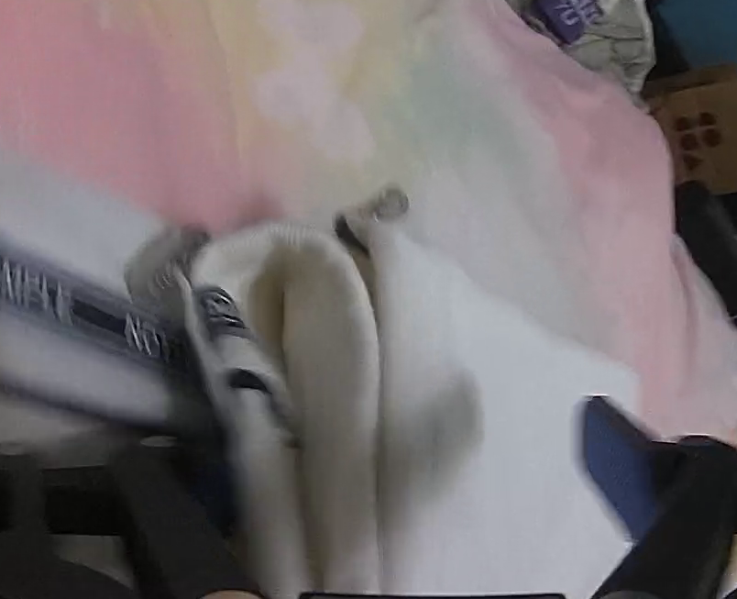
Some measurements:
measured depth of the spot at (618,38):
1.002 meters
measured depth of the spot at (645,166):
0.540 meters
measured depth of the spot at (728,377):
0.694 meters
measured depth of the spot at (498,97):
0.391 meters
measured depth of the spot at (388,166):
0.299 meters
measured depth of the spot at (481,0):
0.418 meters
